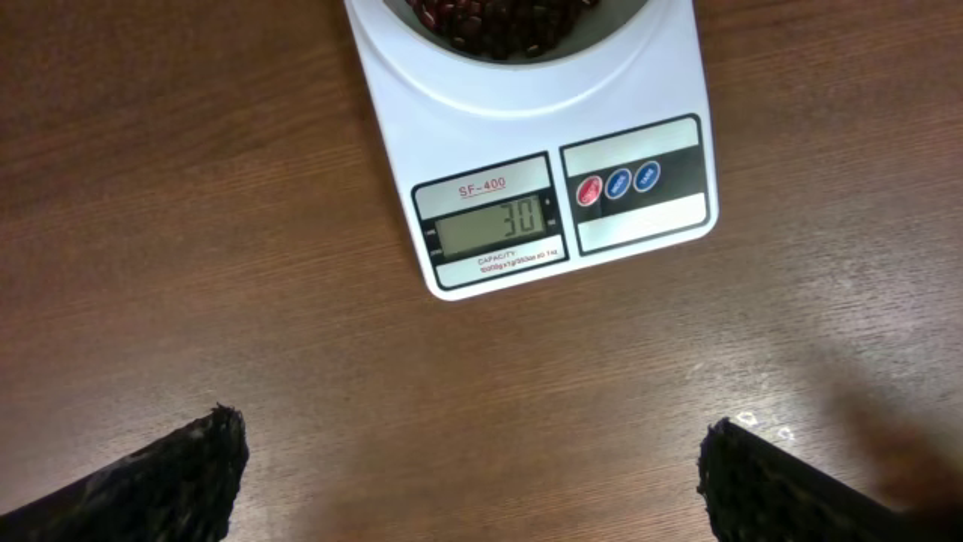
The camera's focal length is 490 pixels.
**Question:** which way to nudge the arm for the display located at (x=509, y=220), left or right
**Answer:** Right.

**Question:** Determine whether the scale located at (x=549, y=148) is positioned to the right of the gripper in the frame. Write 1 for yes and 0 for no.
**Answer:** 1

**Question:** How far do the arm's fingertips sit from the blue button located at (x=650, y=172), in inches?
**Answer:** 7.3in.

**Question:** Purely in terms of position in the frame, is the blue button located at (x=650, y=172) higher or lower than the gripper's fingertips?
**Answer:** Higher.

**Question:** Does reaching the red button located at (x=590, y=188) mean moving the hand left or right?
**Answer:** Right.

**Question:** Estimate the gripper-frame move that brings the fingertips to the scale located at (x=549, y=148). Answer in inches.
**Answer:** Right 1.3in, then up 0.9in, then forward 6.4in.

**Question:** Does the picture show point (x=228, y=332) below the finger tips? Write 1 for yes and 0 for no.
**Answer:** 0.

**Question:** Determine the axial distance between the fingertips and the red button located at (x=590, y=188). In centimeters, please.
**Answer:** 16.2cm.

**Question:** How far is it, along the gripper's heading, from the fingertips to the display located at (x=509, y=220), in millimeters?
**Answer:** 158mm.

